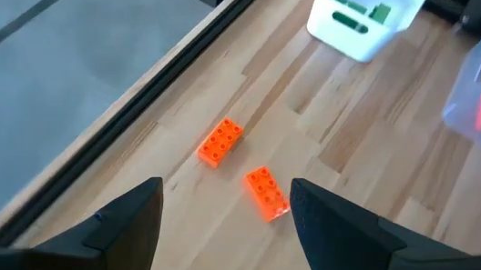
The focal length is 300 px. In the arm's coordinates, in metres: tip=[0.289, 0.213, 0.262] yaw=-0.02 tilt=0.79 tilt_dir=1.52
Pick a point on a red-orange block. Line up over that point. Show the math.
Red-orange block: at (262, 187)
Where the gripper would land: (209, 254)
Gap right in the image ≈ 0.067 m
Gap up in the image ≈ 0.076 m
Image right, in the arm's axes = (cos(yaw), sin(yaw)) = (cos(-0.02), sin(-0.02)) = (1.000, -0.020)
Image up, in the arm's axes = (-sin(yaw), cos(yaw)) = (0.020, 1.000)
Move = gap right × image right + gap up × image up = 0.067 × (1.000, -0.020) + 0.076 × (0.020, 1.000) = (0.069, 0.075) m
Goal = tip + move = (0.289, 0.213) + (0.069, 0.075) = (0.358, 0.288) m
Length of the move = √(0.069² + 0.075²) = 0.102 m
Lined up before the move (within 0.02 m)? 0.102 ≥ 0.02, so no
